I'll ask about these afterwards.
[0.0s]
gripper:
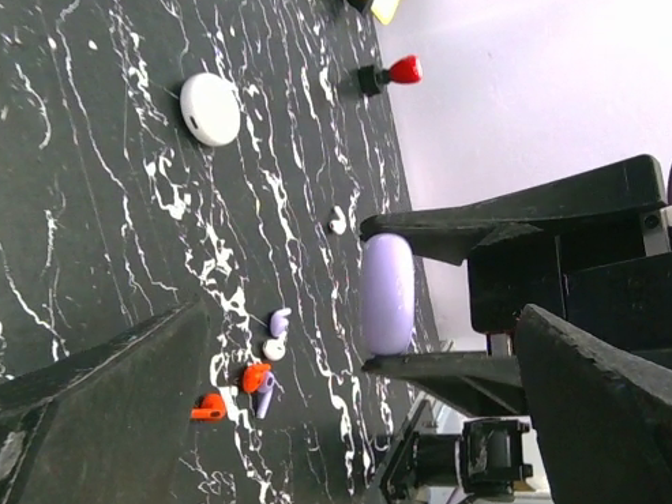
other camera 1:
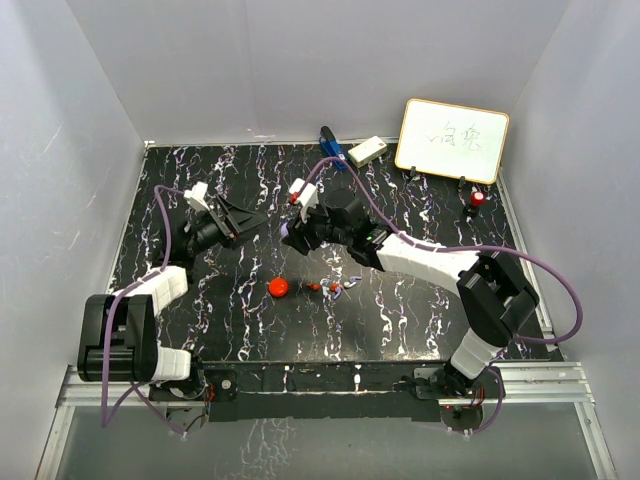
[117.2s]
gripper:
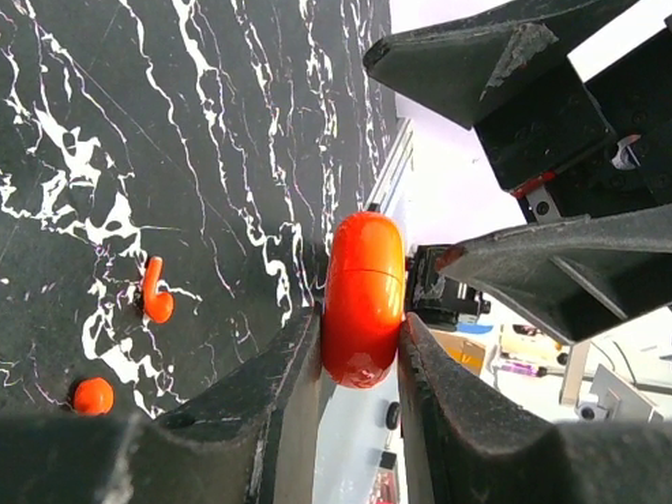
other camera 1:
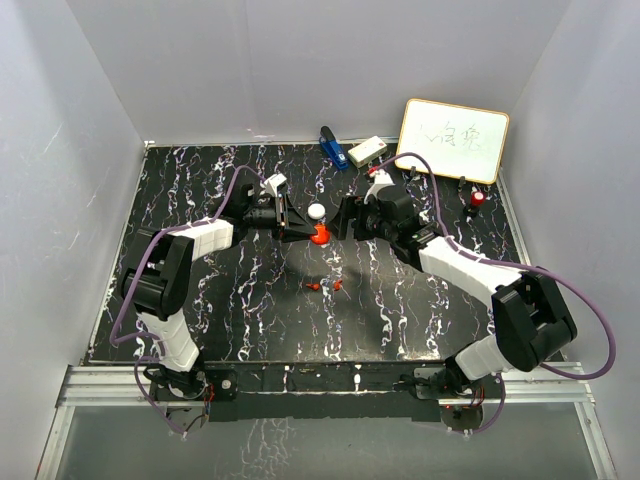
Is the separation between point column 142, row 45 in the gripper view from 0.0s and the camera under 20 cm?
No.
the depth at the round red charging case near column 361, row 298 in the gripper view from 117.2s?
Somewhere near 13.0 cm.
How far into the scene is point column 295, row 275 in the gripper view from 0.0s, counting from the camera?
46.8 cm or so.
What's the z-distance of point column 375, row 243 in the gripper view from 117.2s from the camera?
The camera is 13.6 cm from point column 375, row 243 in the gripper view from 117.2s.
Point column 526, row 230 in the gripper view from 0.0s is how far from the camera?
Approximately 23.0 cm.
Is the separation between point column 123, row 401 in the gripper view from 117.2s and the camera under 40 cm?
Yes.
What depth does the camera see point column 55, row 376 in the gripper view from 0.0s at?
The camera is 9.0 cm from point column 55, row 376 in the gripper view from 0.0s.
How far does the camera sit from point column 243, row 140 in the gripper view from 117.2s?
The camera is 34.4 cm from point column 243, row 140 in the gripper view from 117.2s.
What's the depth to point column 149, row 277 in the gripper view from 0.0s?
That's 31.4 cm.
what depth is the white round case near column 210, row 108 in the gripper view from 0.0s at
I'd say 35.9 cm.
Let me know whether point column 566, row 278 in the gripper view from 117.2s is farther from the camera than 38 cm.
No.
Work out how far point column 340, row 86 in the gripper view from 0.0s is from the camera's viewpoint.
The camera is 62.9 cm from point column 340, row 86 in the gripper view from 0.0s.
